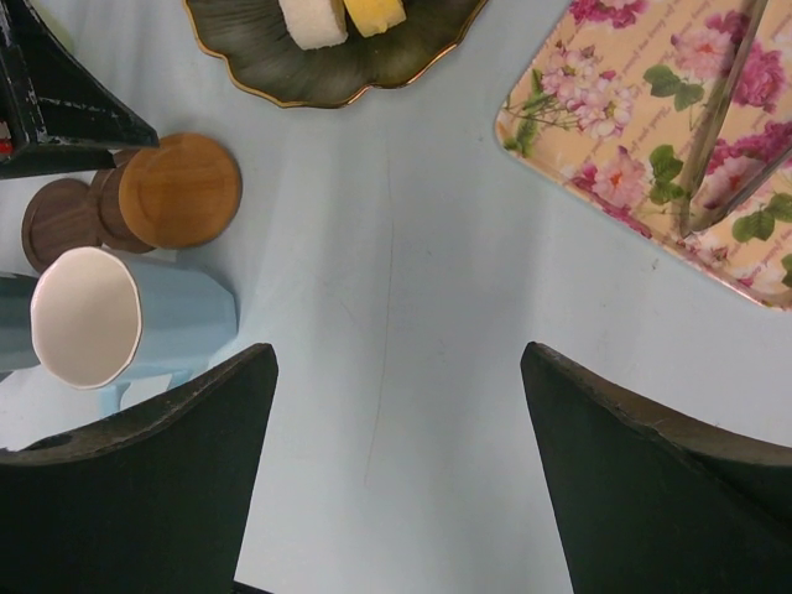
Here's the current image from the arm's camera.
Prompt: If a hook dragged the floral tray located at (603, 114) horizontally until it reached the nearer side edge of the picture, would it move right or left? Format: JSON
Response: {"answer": "right"}

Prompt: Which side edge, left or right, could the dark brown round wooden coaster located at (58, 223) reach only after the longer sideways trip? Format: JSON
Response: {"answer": "right"}

